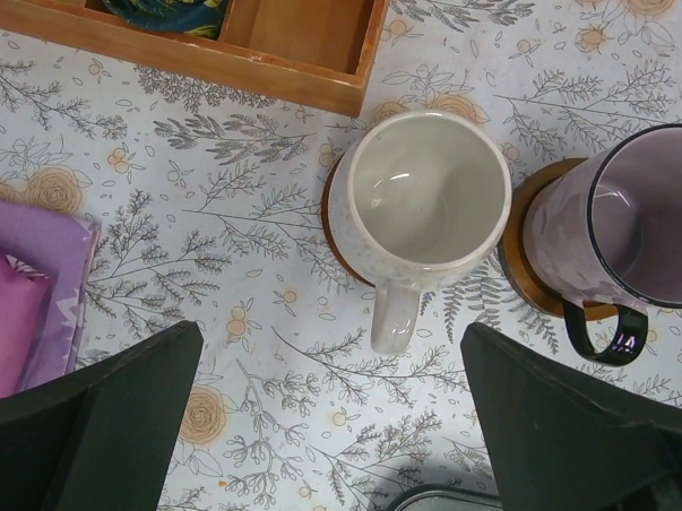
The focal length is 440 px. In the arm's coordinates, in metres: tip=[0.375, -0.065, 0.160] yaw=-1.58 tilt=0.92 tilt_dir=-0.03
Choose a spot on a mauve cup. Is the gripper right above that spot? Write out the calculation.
Mauve cup: pixel (611, 234)
Spot straight below the gripper: (328, 314)
Offset right in the picture: about 0.186 m
Offset up in the picture: about 0.054 m
Picture right, in the arm's axes = (cos(yaw), sin(yaw)) = (cos(-1.58), sin(-1.58)) = (-0.009, -1.000)
Picture up, in the arm's axes = (-sin(yaw), cos(yaw)) = (1.000, -0.009)
Move = offset right * picture right + offset up * picture up = 0.186 * (-0.009, -1.000) + 0.054 * (1.000, -0.009) = (0.052, -0.186) m
Goal = tip + move = (0.375, -0.065) + (0.052, -0.186) = (0.427, -0.251) m
Length of the move = sqrt(0.052^2 + (-0.186)^2) = 0.193 m
Lined up (within 0.02 m)? 0.193 >= 0.02, so no
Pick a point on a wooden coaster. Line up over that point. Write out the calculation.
Wooden coaster: pixel (537, 294)
Spot straight below the gripper: (328, 314)
Offset right in the picture: about 0.138 m
Offset up in the picture: about 0.014 m
Picture right, in the arm's axes = (cos(yaw), sin(yaw)) = (cos(-1.58), sin(-1.58)) = (-0.009, -1.000)
Picture up, in the arm's axes = (-sin(yaw), cos(yaw)) = (1.000, -0.009)
Move = offset right * picture right + offset up * picture up = 0.138 * (-0.009, -1.000) + 0.014 * (1.000, -0.009) = (0.013, -0.138) m
Goal = tip + move = (0.375, -0.065) + (0.013, -0.138) = (0.388, -0.203) m
Length of the move = sqrt(0.013^2 + (-0.138)^2) = 0.139 m
Lined up to begin with (within 0.02 m)? 0.139 >= 0.02, so no
